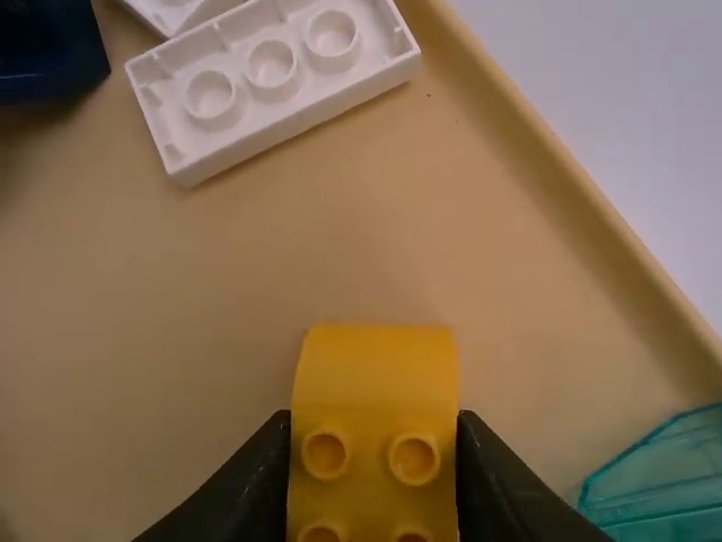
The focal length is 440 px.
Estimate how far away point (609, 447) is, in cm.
9.7
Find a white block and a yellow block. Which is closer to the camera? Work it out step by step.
White block: pixel (272, 68), depth: about 10.6 cm
Yellow block: pixel (375, 407), depth: about 8.3 cm
Compare the depths: 8.3 < 10.6
Closer: yellow block
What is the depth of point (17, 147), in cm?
12.0
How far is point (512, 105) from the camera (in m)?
0.104
